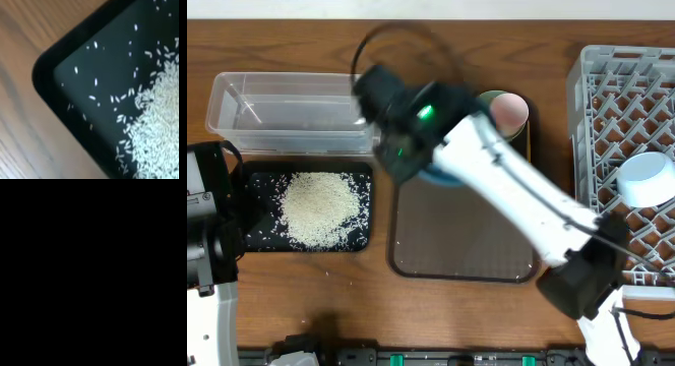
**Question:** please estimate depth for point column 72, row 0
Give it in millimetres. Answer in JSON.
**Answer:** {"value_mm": 357}

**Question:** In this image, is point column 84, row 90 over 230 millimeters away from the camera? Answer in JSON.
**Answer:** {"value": true}

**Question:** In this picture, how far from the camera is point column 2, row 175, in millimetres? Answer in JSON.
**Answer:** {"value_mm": 342}

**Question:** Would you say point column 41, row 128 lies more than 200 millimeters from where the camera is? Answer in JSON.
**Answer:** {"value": true}

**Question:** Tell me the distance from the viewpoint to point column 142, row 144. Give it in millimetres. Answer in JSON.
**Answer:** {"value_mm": 343}

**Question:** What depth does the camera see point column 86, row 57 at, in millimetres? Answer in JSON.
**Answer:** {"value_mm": 350}

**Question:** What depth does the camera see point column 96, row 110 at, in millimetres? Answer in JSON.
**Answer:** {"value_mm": 346}

